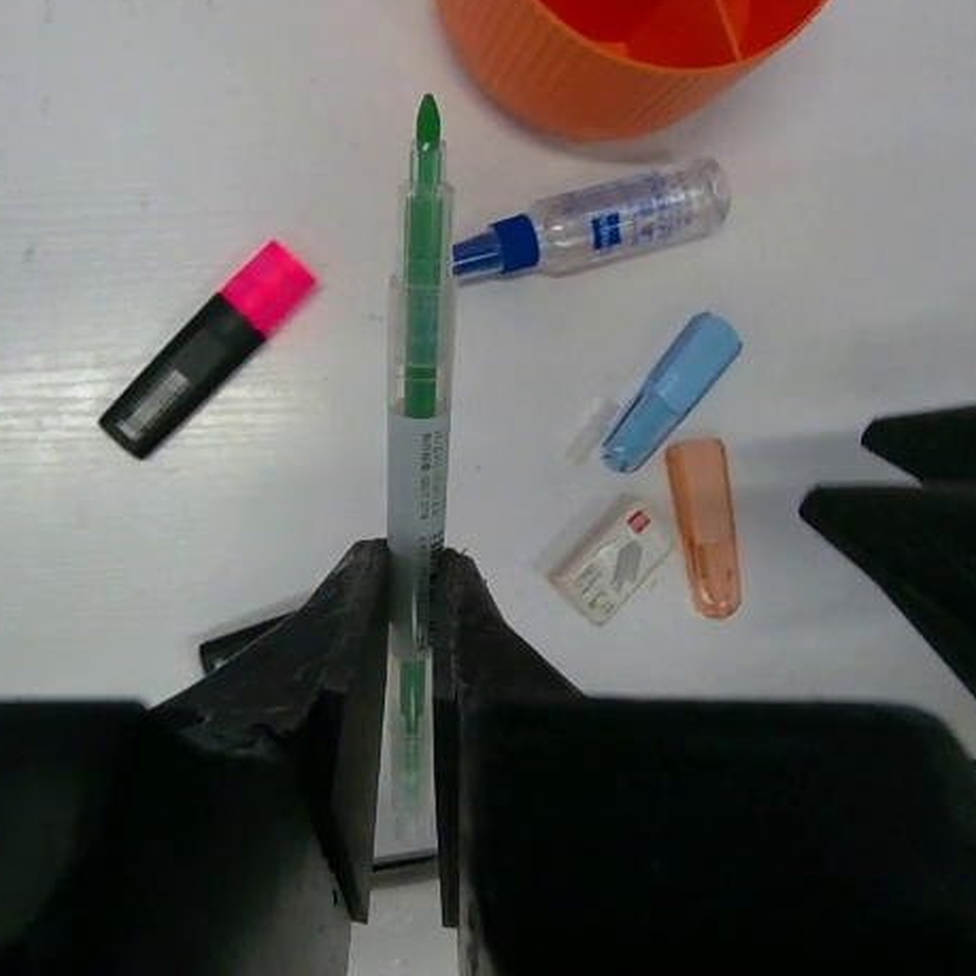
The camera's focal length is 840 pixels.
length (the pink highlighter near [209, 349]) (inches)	4.1
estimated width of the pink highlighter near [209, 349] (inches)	1.1
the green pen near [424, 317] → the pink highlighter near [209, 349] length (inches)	9.2
